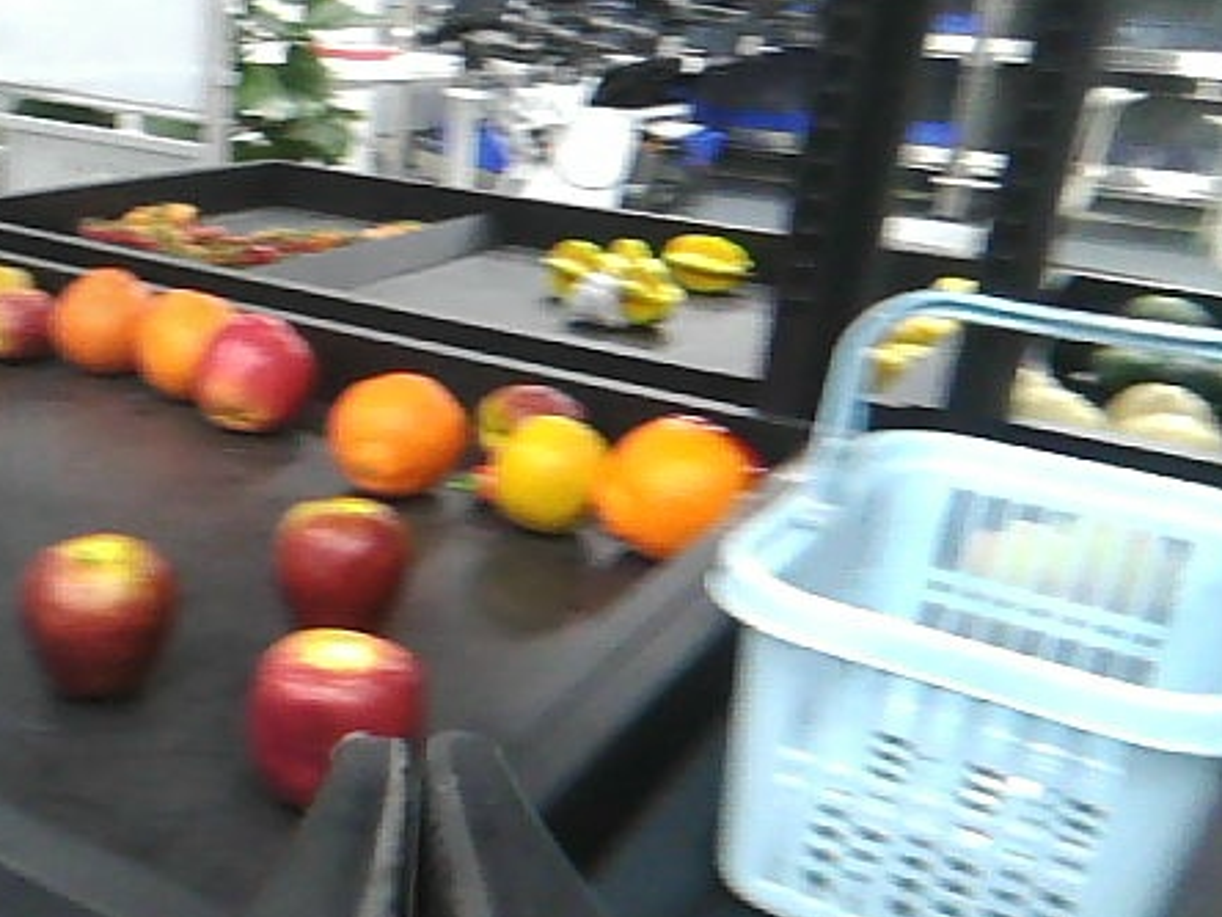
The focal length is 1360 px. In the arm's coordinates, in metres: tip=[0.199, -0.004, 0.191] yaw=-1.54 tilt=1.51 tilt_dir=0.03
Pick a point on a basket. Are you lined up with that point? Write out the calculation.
Basket: pixel (1011, 808)
Where the gripper would land if lowered vertically: below the picture
Gap right in the picture ≈ 0.234 m
Gap up in the picture ≈ 0.302 m
Picture right, in the arm's axes = (cos(yaw), sin(yaw)) = (cos(-1.54), sin(-1.54)) = (0.031, -1.000)
Picture up, in the arm's axes = (-sin(yaw), cos(yaw)) = (1.000, 0.031)
Move = gap right × picture right + gap up × picture up = 0.234 × (0.031, -1.000) + 0.302 × (1.000, 0.031) = (0.309, -0.225) m
Goal = tip + move = (0.199, -0.004) + (0.309, -0.225) = (0.508, -0.229) m
Length of the move = √(0.309² + (-0.225)²) = 0.382 m
Lined up (within 0.02 m)? 0.382 ≥ 0.02, so no
